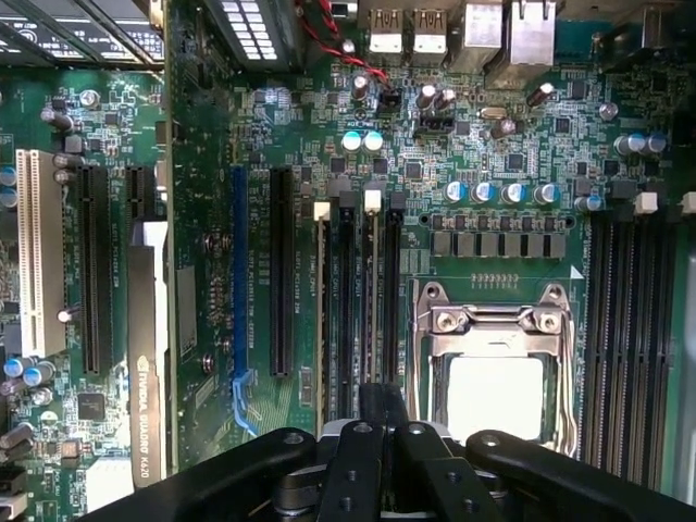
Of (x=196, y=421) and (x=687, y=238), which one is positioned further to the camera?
(x=687, y=238)

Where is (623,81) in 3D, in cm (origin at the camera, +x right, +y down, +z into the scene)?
(12.4, -8.3, 19.0)

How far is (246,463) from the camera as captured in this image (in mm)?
92

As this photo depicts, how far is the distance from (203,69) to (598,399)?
0.21 m

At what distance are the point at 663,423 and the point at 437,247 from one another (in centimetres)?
13.7

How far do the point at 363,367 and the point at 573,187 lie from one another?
124 mm

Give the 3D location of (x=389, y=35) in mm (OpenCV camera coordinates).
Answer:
(17, -92, 169)

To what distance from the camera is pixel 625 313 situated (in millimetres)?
194

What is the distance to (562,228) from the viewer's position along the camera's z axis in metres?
0.19

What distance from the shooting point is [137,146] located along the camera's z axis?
0.19m

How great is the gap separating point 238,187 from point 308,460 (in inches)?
4.83

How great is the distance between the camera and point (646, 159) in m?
0.19

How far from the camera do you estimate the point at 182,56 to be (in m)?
0.12

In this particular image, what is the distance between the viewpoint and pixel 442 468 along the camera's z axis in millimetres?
88

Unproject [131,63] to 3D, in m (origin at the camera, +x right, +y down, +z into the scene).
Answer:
(-0.092, -0.086, 0.180)

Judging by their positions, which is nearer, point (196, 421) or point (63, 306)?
point (196, 421)

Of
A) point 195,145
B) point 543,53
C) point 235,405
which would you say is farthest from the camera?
point 235,405

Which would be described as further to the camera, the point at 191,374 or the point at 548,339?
the point at 548,339

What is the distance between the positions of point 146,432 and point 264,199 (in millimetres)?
104

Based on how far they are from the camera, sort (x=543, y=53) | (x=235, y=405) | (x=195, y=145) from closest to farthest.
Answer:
(x=195, y=145)
(x=543, y=53)
(x=235, y=405)

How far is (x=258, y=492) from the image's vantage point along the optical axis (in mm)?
93

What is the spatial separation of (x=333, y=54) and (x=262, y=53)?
34 mm

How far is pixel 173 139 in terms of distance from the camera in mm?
118
